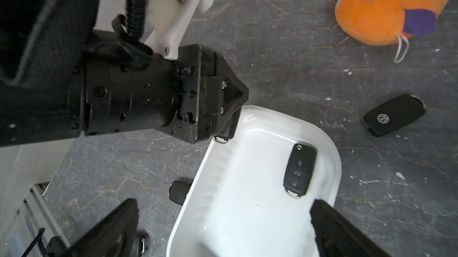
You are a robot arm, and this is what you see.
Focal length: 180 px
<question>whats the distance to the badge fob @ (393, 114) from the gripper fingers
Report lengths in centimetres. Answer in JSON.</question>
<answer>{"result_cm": 26.0}</answer>
